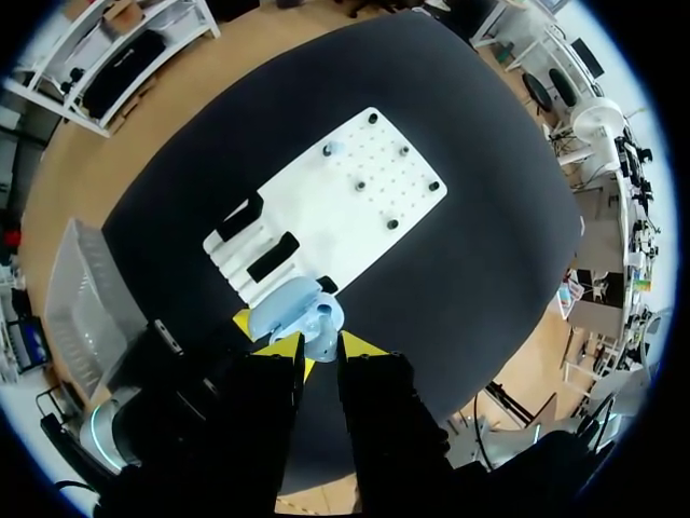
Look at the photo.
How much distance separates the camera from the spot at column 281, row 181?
0.267 metres
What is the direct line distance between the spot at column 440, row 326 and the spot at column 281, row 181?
0.286 metres
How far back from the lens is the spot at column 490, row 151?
0.283 metres
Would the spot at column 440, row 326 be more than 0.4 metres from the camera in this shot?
no
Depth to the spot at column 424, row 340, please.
0.281 metres
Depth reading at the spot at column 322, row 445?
0.276 metres
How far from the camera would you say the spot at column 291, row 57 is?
0.270 metres
